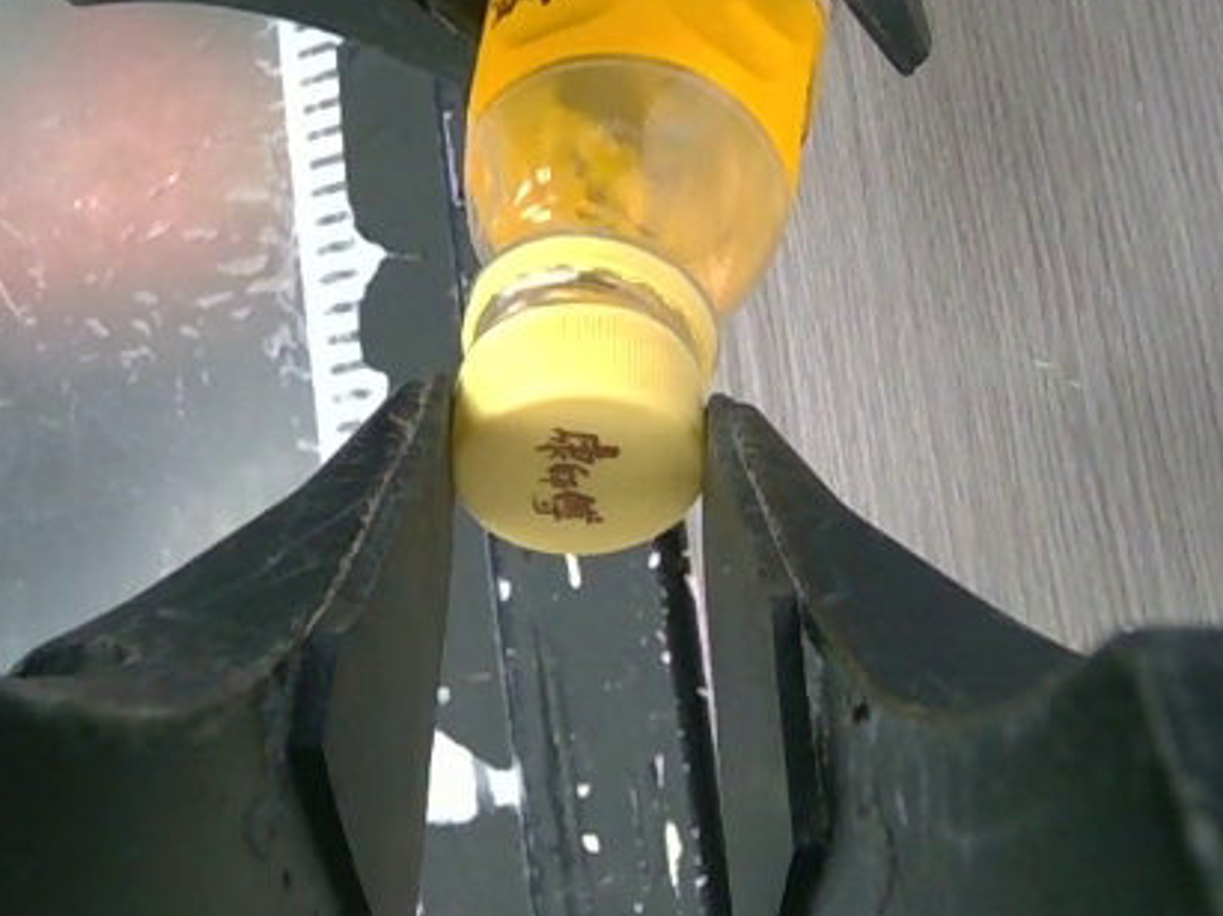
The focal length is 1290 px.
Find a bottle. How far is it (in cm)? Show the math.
Location: (656, 22)
Endpoints: (467, 107), (797, 173)
Size in the image = √((797 − 467)² + (173 − 107)²) = 337 px
Actual size ≈ 4.8 cm
Distance = focal length × actual size / size in the image = 1290 × 4.8 / 337 = 18.4 cm
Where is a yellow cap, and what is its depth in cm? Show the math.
Location: (584, 379)
Endpoints: (567, 550), (600, 239)
Size in the image = √((600 − 567)² + (550 − 239)²) = 313 px
Actual size ≈ 3.6 cm
Distance = focal length × actual size / size in the image = 1290 × 3.6 / 313 = 14.8 cm
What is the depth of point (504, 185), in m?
0.171
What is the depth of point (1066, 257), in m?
0.373
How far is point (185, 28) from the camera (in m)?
0.518
